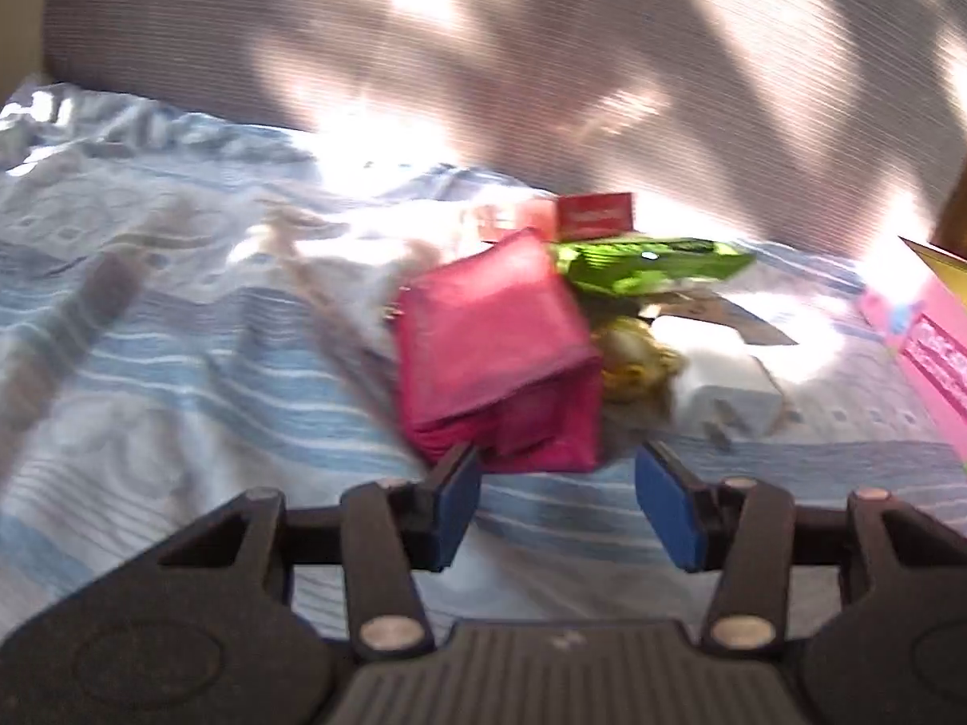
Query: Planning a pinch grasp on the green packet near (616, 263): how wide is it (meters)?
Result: The breadth of the green packet near (616, 263) is about 0.026 meters.
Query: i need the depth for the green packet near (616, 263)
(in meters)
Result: The green packet near (616, 263) has a depth from the camera of 0.250 meters.
